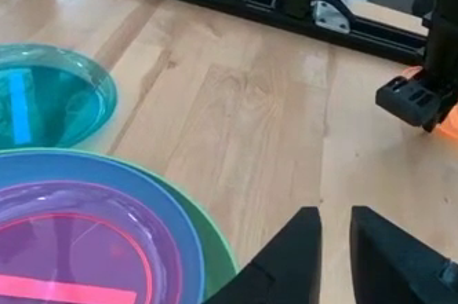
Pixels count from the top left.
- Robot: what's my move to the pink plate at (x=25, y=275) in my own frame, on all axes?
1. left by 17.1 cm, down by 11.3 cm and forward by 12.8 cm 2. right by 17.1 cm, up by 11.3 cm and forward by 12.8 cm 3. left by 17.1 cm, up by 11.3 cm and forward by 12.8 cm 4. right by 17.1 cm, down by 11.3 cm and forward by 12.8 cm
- 1.
